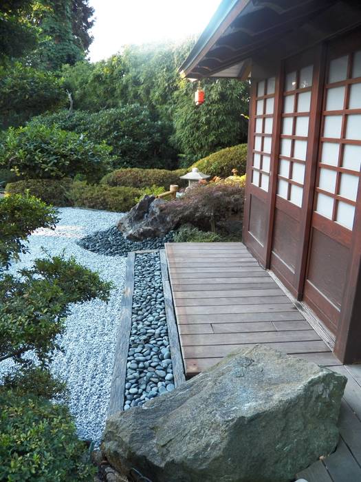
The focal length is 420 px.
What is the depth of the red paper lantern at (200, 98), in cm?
813.3
